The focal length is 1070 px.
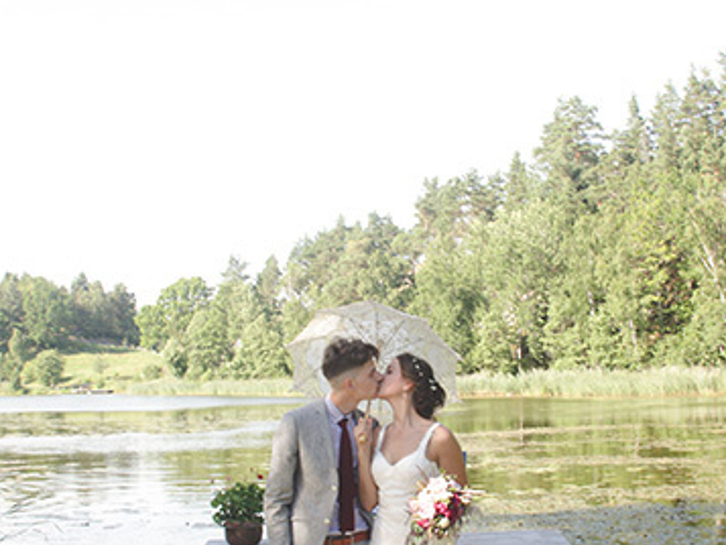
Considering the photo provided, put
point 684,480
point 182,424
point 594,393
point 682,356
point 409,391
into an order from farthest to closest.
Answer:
point 682,356
point 594,393
point 182,424
point 684,480
point 409,391

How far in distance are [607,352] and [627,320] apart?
7.49 feet

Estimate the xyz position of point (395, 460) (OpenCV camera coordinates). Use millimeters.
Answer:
(147, 851, 4777)

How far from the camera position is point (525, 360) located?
6476cm

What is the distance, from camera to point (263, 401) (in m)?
58.8

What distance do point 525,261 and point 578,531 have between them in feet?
173

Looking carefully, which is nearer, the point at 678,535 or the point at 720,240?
the point at 678,535

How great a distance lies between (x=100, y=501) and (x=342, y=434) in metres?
14.3

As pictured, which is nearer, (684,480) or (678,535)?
(678,535)

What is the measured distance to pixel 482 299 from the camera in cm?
6983

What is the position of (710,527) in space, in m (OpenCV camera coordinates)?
(4.23, 3.10, 12.66)

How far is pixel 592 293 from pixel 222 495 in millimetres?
53563

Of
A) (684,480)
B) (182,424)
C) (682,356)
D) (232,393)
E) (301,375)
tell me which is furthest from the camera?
(232,393)

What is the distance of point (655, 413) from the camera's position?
108 ft

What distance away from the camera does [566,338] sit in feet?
201

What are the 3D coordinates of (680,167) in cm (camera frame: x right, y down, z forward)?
(2265, -745, 7593)

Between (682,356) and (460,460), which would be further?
(682,356)

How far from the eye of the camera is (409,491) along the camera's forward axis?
472cm

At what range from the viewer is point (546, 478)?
58.9 ft

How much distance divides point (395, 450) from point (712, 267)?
54.3 metres

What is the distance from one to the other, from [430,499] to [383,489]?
0.30 metres

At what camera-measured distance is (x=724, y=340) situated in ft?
177

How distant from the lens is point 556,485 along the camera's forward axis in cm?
1705
